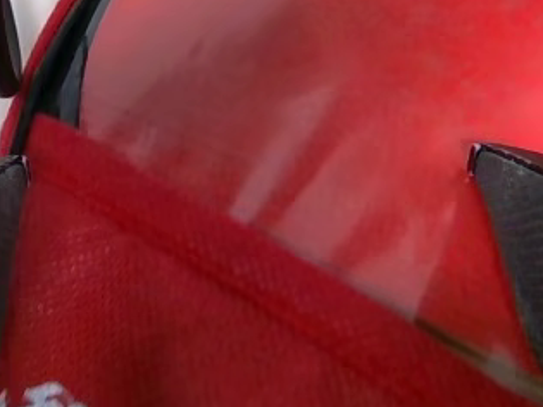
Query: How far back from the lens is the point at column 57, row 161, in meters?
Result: 0.108
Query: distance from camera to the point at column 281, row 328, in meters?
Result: 0.099
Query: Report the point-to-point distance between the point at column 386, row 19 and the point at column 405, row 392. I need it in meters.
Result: 0.061
